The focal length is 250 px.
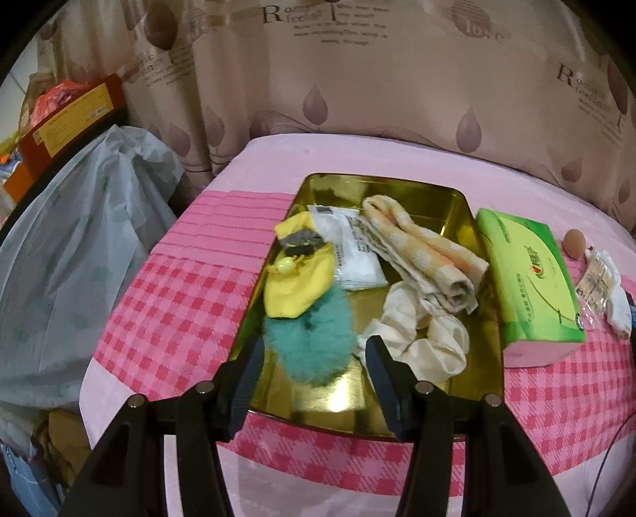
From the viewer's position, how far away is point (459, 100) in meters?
0.286

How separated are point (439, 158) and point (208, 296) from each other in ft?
1.374

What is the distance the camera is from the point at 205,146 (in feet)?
1.482

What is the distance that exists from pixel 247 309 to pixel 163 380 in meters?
0.119

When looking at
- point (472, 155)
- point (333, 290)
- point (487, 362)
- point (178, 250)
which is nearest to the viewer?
point (487, 362)

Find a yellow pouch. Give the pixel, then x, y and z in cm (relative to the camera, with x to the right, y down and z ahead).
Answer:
(292, 286), at (-1.6, 1.0, 17.7)

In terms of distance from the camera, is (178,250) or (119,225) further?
(119,225)

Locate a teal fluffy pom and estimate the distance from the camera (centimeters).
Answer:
(314, 338), 16.3 centimeters

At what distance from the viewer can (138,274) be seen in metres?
0.259

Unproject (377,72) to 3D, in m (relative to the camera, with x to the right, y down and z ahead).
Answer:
(0.108, -0.339, 0.299)

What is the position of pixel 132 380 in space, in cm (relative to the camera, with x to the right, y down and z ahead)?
(-18.0, 10.7, 17.5)

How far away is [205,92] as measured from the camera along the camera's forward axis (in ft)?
1.076

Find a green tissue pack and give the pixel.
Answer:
(529,286)

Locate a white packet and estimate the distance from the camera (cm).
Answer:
(354,255), 20.8 cm

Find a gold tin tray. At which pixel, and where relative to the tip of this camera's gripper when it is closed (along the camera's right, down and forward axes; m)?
[417, 195], offset (0.115, -0.120, 0.111)

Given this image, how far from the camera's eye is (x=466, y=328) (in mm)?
177

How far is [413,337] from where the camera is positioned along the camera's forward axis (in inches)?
5.72

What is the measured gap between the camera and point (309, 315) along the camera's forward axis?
0.573 feet

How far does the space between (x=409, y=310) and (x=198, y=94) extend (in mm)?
492

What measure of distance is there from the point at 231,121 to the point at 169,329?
419 mm

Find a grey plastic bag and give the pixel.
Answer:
(68, 247)

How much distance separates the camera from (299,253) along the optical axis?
0.175 m

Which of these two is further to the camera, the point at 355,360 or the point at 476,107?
the point at 476,107
